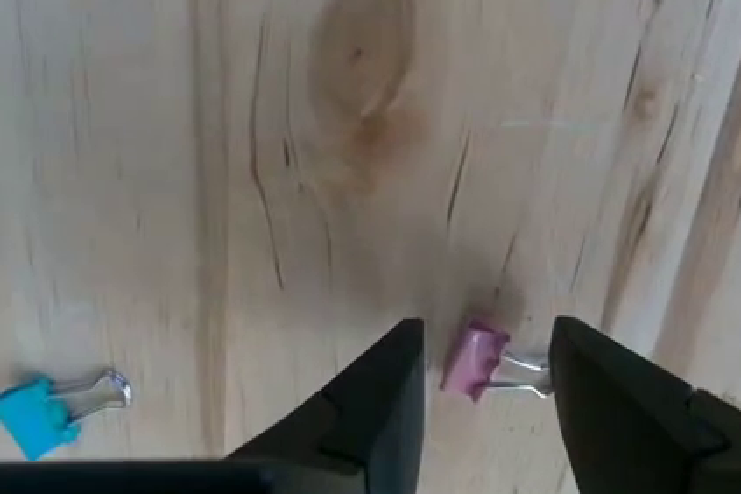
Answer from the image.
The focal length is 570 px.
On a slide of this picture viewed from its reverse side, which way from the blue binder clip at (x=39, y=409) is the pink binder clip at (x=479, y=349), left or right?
left
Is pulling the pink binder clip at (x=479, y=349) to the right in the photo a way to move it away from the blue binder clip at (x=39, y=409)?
yes
